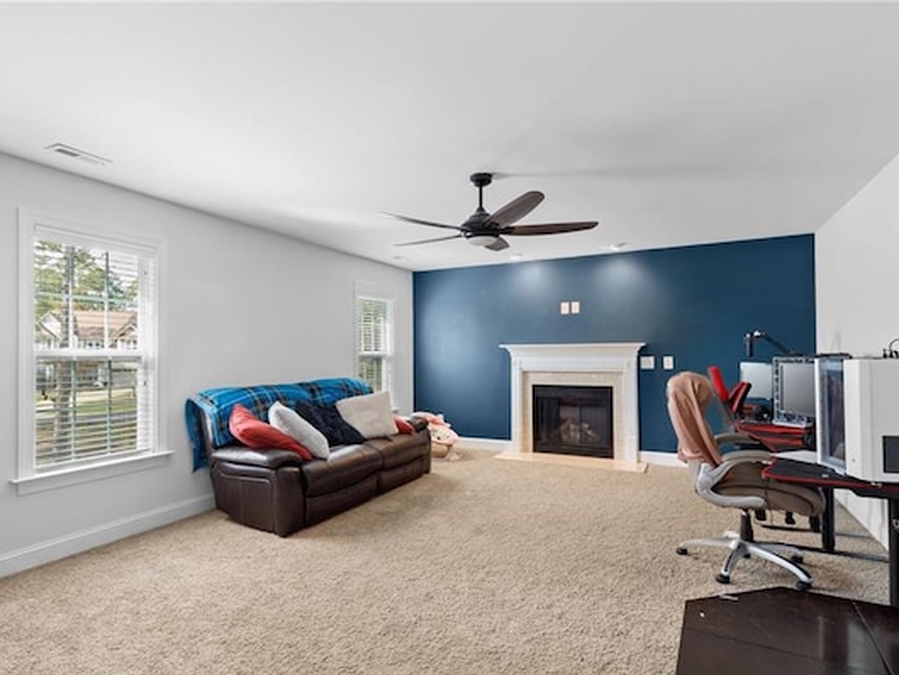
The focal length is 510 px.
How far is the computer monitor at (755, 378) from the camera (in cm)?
445.7
